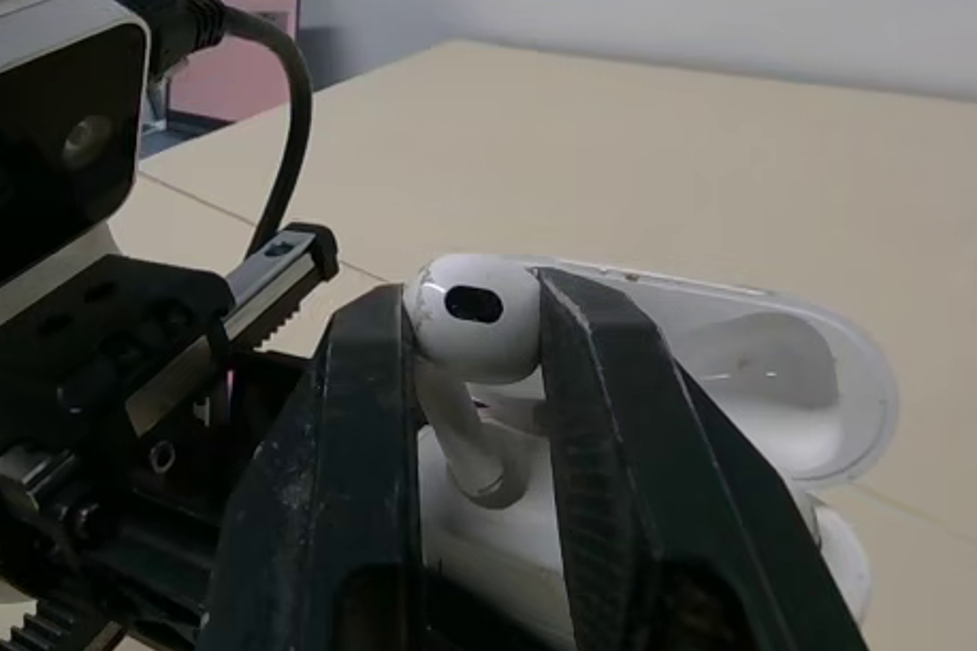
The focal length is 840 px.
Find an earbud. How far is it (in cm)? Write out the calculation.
Pixel: (470, 304)
Endpoints: (471, 255), (471, 380)
Size in pixels = 380 - 255 = 125 px
Physical size ≈ 1.5 cm
Depth = focal length * physical size / size in pixels = 840 * 1.5 / 125 = 10.1 cm
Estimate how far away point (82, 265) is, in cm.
14.7
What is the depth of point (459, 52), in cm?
83.0
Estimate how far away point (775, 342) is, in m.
0.093
